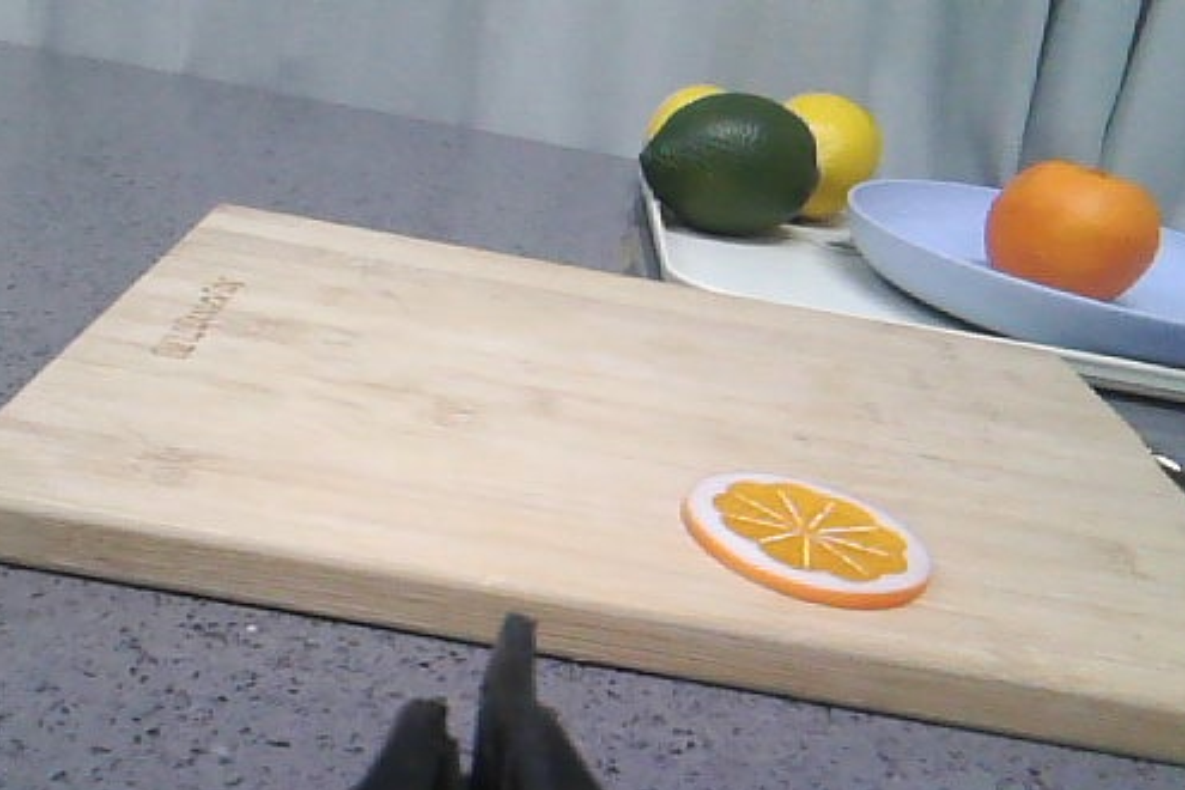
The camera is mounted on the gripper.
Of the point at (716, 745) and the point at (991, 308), the point at (991, 308) is higher.
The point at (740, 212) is 19 millimeters above the countertop.
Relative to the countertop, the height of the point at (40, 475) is 17 millimeters.
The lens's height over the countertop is 146 millimeters.
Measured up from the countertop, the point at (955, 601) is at 16 millimeters.
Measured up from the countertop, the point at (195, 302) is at 17 millimeters.
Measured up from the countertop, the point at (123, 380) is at 17 millimeters.
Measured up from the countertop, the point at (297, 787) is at 0 millimeters.
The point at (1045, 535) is 17 millimeters above the countertop.
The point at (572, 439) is 16 millimeters above the countertop.
